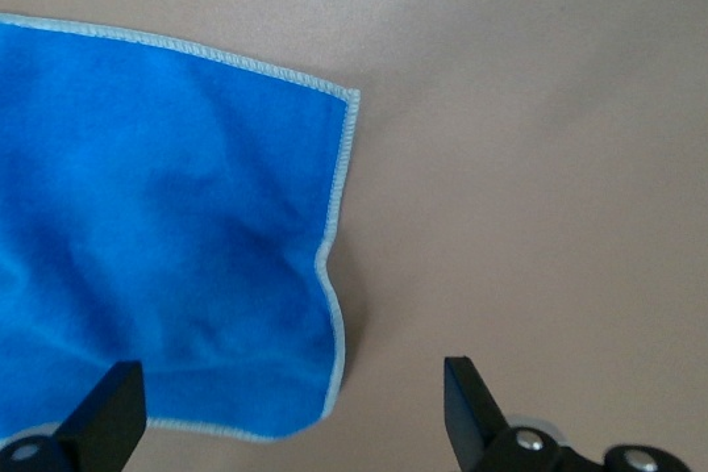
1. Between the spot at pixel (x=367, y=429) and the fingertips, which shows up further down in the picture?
The spot at pixel (x=367, y=429)
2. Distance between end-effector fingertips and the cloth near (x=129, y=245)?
Around 129 mm
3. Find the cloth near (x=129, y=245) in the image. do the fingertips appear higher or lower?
Lower
